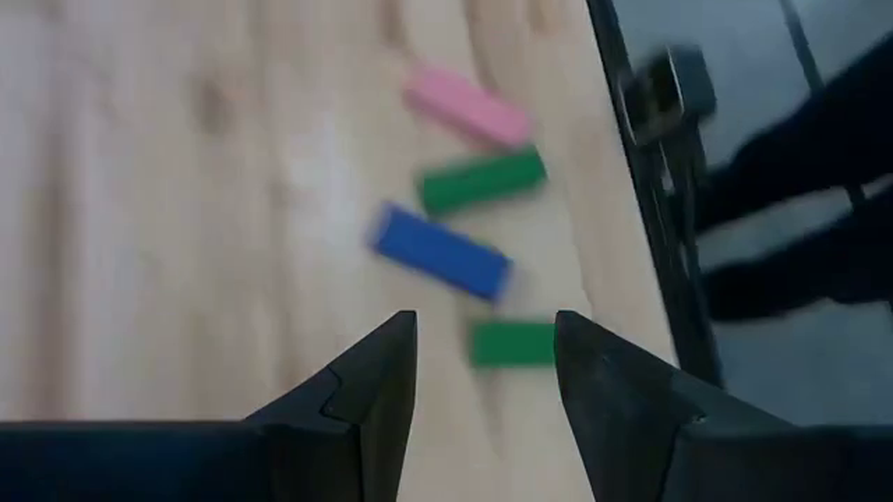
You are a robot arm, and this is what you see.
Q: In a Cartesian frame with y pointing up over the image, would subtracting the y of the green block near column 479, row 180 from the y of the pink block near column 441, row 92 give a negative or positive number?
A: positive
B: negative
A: A
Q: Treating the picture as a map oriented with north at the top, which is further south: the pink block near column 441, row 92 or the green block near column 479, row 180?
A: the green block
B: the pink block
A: A
